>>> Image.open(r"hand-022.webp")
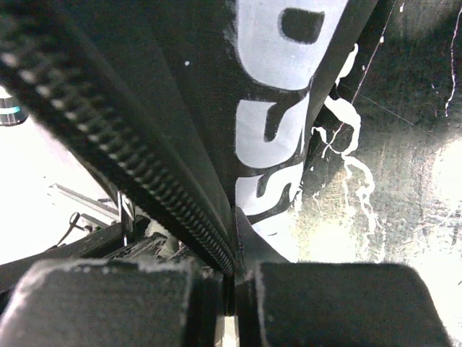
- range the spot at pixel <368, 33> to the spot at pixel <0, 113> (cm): 56
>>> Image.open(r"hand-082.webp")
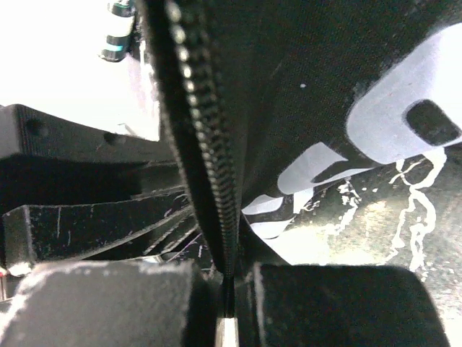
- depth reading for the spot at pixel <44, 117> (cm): 11
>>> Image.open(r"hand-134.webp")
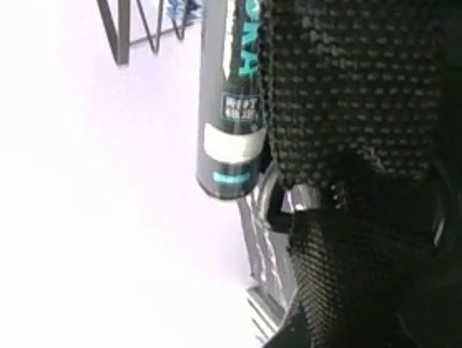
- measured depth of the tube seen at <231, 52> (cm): 50
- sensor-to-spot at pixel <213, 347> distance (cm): 92
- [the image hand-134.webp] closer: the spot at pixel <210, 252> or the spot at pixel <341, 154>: spot at pixel <341, 154>
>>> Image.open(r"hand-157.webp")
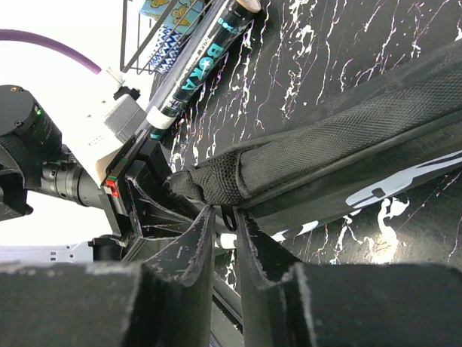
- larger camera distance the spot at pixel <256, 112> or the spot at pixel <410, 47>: spot at pixel <256, 112>
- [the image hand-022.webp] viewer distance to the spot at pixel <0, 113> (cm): 46
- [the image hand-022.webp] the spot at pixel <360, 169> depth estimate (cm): 18
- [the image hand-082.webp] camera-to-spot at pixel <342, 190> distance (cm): 22
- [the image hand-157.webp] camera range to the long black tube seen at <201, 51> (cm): 51
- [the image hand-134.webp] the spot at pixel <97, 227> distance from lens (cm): 85
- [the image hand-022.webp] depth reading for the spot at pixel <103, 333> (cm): 3
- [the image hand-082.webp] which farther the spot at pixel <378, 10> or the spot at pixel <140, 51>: spot at pixel <140, 51>
